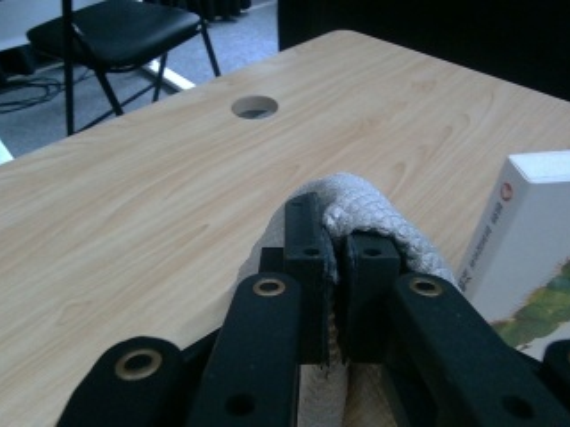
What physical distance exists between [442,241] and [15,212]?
32.1 centimetres

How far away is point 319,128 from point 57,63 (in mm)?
1977

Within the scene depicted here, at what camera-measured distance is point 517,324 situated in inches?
7.12

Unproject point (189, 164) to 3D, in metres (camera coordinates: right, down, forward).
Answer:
(-0.083, -0.043, 0.338)

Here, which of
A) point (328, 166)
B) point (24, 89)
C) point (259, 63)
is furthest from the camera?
point (24, 89)

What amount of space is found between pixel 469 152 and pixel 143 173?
0.288 m

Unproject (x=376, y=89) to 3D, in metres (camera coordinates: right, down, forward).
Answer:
(0.103, -0.138, 0.431)

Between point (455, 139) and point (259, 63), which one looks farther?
point (259, 63)

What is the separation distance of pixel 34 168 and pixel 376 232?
13.69 inches

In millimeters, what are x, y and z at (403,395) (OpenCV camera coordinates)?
(22, 33, 70)

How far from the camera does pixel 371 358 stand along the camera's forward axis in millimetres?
83

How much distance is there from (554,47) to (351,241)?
1198 millimetres

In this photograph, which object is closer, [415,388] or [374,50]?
[415,388]

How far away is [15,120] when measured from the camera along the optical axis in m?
1.535

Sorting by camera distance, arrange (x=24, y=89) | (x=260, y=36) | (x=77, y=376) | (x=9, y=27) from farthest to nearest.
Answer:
(x=260, y=36) > (x=24, y=89) > (x=9, y=27) > (x=77, y=376)

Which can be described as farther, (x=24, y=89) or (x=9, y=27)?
(x=24, y=89)

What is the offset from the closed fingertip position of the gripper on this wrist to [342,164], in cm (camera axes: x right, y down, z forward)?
(4.0, -5.0, 22.3)

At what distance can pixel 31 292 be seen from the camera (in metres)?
0.245

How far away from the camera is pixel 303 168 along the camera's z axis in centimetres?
33.2

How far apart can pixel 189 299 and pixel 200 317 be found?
0.015 metres

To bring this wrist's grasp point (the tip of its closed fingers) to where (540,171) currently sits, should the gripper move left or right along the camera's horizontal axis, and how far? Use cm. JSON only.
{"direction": "right", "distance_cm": 7.3}

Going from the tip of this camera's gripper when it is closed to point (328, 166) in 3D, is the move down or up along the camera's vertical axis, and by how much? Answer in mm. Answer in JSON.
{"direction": "up", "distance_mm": 48}

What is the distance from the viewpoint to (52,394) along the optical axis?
0.200 meters

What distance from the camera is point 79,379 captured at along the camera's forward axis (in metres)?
0.205

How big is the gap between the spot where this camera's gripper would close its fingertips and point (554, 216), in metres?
0.086

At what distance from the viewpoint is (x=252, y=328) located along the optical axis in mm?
62

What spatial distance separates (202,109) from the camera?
40.6cm
